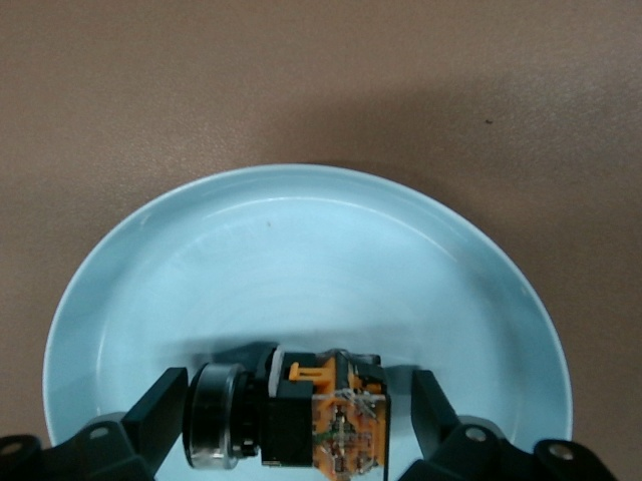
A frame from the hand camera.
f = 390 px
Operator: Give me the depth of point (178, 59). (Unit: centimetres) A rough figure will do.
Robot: 13 centimeters
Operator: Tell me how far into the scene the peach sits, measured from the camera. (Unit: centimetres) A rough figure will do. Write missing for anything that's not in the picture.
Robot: missing
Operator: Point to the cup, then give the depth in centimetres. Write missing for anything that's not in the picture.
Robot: missing
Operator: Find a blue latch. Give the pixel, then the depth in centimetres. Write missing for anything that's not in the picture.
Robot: missing
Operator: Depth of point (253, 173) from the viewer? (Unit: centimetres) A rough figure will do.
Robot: 12 centimeters
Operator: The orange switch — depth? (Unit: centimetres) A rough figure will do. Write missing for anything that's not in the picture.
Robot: 12 centimeters
